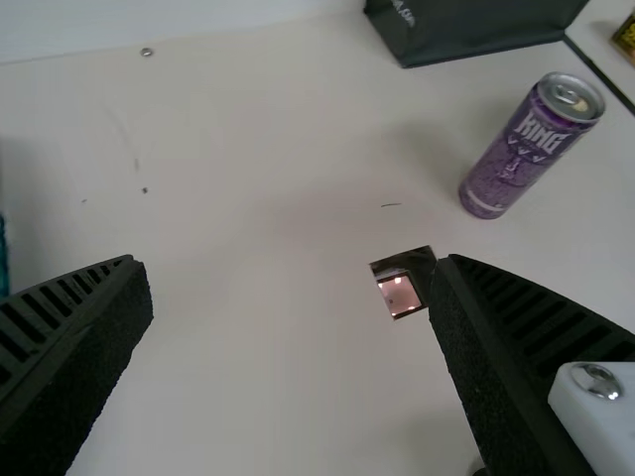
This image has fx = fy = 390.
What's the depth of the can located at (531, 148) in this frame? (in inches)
about 12.7 inches

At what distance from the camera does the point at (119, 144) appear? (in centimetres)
about 41.5 centimetres

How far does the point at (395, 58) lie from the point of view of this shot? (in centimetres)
about 52.7 centimetres

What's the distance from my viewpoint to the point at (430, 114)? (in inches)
about 19.2 inches

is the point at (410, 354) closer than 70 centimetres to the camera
yes

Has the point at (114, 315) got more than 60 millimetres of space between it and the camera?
yes

